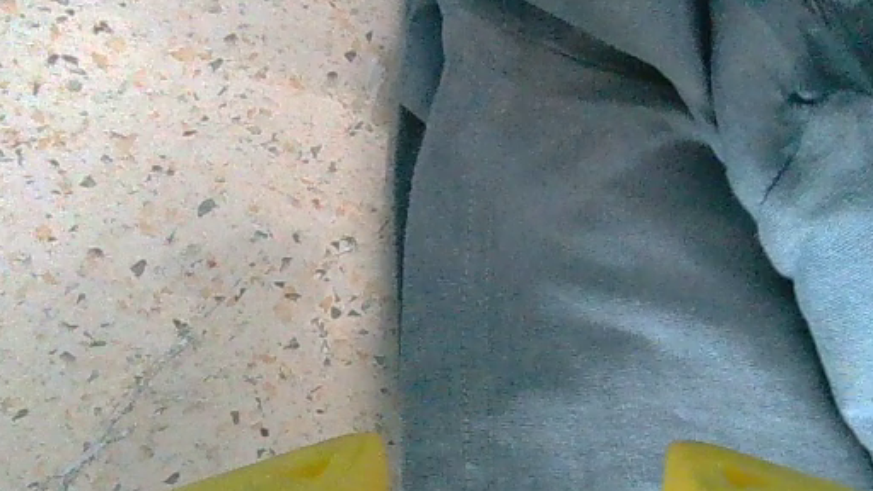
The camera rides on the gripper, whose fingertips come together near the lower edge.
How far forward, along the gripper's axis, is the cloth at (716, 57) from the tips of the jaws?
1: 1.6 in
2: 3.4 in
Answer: 2
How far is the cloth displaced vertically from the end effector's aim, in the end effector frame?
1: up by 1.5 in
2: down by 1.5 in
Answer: 1
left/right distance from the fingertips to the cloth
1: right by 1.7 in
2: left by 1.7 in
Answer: 1
